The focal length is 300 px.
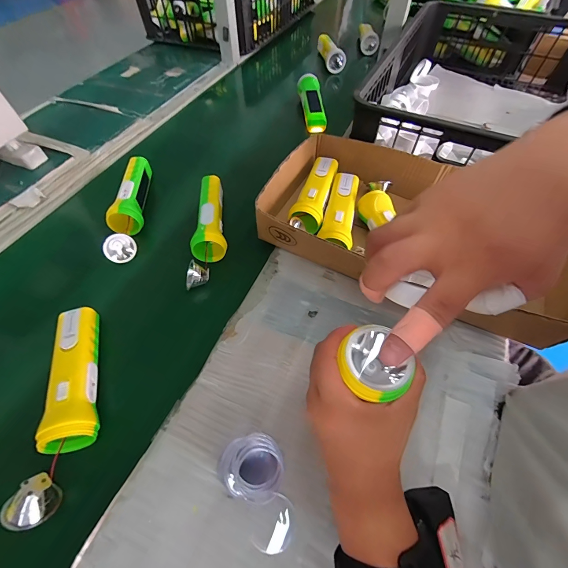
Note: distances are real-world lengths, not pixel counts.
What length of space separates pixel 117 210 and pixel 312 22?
121.6cm

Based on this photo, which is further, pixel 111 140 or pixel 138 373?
pixel 111 140

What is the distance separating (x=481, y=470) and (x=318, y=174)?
43.6 centimetres

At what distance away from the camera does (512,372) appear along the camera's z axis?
342 millimetres

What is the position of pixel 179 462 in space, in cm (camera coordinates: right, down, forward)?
(-10.6, 18.1, 30.2)

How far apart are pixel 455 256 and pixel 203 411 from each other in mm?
292

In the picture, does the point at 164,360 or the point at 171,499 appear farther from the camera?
the point at 164,360

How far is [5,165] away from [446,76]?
3.310 ft

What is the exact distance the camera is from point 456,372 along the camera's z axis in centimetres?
35.0

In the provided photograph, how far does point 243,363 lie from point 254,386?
0.031 metres

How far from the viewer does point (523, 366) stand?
46.2cm

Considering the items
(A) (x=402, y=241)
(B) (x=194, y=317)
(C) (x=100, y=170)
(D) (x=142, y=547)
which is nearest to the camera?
(A) (x=402, y=241)

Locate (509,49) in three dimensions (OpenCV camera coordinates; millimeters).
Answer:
(545, -567, 719)

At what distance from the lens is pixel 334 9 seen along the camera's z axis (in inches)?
52.28

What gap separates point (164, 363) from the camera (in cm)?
41.0

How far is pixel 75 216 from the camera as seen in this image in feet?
2.374

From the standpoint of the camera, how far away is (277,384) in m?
0.345

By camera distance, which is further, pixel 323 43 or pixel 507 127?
pixel 323 43

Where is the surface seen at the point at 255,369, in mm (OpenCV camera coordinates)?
(-34, 102, 356)

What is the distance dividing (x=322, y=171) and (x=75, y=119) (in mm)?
584

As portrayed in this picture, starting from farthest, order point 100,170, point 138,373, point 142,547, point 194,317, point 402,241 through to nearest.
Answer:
1. point 100,170
2. point 194,317
3. point 138,373
4. point 142,547
5. point 402,241

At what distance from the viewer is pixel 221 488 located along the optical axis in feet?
0.950

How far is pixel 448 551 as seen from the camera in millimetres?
228
